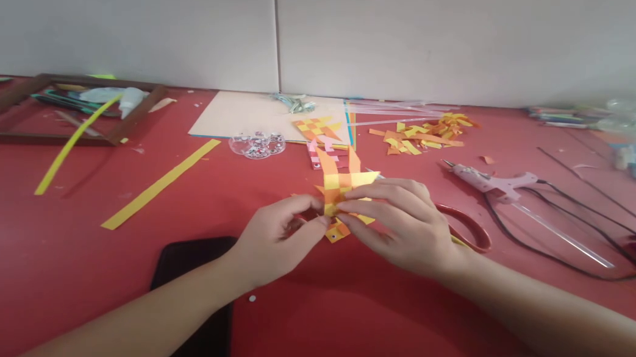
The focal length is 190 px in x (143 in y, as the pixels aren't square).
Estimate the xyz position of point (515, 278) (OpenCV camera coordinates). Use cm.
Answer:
(17.8, 11.9, 19.0)

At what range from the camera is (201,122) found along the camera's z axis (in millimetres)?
350

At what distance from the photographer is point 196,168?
29.4 cm

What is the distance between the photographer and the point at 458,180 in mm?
351

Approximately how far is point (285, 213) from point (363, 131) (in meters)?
0.306

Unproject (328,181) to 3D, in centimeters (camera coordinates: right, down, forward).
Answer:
(1.1, 0.4, 19.2)

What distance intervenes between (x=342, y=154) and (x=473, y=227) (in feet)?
0.777

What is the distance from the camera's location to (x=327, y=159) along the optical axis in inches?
7.68

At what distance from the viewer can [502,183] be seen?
32.1 cm

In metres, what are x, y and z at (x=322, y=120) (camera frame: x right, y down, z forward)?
(0.009, -0.166, 0.392)

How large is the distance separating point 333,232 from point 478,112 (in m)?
0.585

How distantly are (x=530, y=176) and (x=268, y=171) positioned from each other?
17.50 inches

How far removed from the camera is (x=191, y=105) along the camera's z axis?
377mm

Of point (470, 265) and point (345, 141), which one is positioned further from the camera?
point (345, 141)

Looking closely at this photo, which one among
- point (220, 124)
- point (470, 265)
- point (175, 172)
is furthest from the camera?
point (220, 124)

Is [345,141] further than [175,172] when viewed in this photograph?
Yes

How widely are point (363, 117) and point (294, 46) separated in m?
0.248

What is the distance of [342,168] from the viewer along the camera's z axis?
1.078 ft

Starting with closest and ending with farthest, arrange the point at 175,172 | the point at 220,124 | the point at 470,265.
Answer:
the point at 470,265 → the point at 175,172 → the point at 220,124

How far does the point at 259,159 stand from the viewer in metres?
0.314

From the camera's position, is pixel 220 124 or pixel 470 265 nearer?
pixel 470 265

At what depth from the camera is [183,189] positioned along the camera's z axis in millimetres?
270

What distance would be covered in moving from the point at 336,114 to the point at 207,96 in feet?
0.966
